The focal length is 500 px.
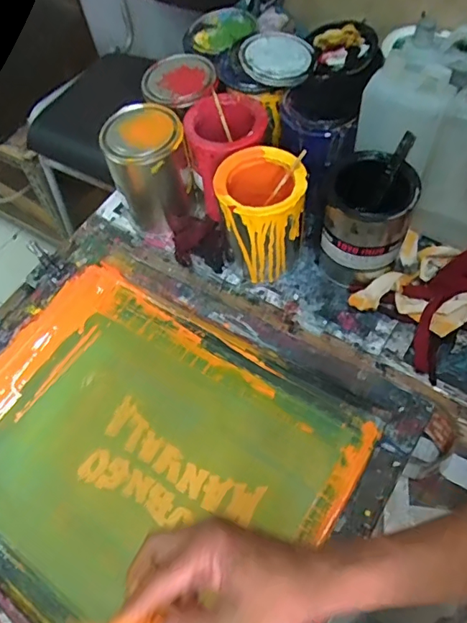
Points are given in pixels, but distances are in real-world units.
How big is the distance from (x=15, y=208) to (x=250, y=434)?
133.3 centimetres

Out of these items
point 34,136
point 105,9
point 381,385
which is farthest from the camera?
point 105,9

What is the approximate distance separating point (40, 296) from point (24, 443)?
0.619 ft

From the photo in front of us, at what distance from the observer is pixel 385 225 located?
1.842ft

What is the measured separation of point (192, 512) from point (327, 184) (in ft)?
1.424

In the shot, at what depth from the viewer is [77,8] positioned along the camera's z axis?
4.195 feet

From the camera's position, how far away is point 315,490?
50.6 cm

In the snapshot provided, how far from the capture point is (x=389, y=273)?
63.8cm

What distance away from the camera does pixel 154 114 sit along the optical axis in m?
0.650

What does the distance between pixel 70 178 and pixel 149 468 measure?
765 mm

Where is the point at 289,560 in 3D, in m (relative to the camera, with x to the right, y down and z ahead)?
(0.037, 0.164, 0.329)

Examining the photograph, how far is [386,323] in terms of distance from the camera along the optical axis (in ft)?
2.069

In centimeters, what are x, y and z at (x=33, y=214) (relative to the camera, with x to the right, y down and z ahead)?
(-61.8, -30.1, 153.9)

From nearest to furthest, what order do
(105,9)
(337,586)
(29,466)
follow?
(337,586)
(29,466)
(105,9)

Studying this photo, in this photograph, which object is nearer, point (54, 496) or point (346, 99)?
point (54, 496)

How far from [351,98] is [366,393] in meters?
0.399

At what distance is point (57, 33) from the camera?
1.345 metres

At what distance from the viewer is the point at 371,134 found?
0.603 metres

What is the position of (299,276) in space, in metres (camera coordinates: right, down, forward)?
(0.090, -0.048, 0.680)

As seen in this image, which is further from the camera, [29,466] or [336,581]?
[29,466]

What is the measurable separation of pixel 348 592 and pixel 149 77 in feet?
2.139

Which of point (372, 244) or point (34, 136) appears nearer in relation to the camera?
point (372, 244)

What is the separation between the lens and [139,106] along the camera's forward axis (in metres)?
0.649
